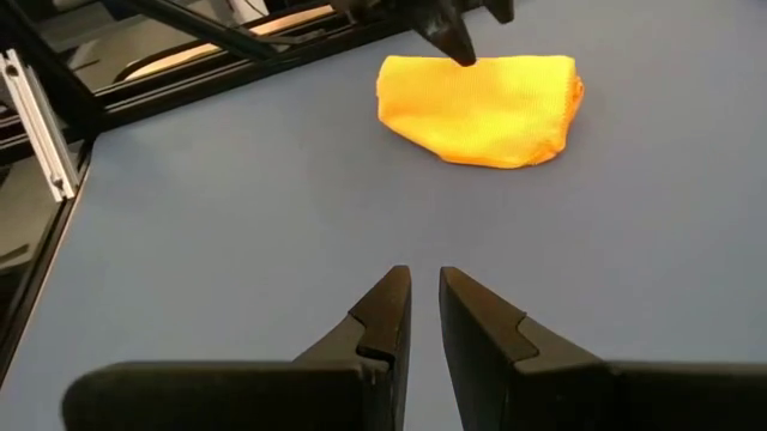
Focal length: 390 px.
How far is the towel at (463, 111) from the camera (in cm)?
31.9
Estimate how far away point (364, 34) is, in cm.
47.9
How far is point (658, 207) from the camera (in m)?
0.257
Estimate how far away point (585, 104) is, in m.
0.337
